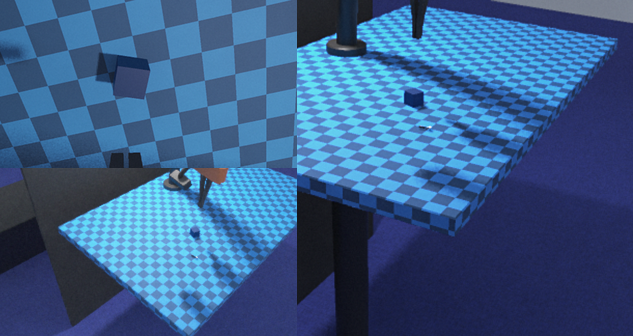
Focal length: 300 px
Operator: How much distance lies between the block located at 131,77 and the spot at pixel 295,166, point to point, in inches? Digits only.
Robot: 8.5
Operator: From the viewpoint of this shot, is the spot at pixel 258,9 under 20 inches away? True or false?
Robot: true
Operator: Say whether the block located at 131,77 sits closer to the lens than the spot at pixel 6,131 does. True or false?
Robot: true
Operator: Is the spot at pixel 209,110 more than 5 inches from where the picture was taken? True or false?
Robot: true
Operator: What's nearer the camera in this picture, the spot at pixel 119,92 or the spot at pixel 295,166?
Robot: spot at pixel 119,92
Operator: How far is it from the spot at pixel 258,9 over to the spot at pixel 6,131, in inches? Digits only.
Robot: 9.8
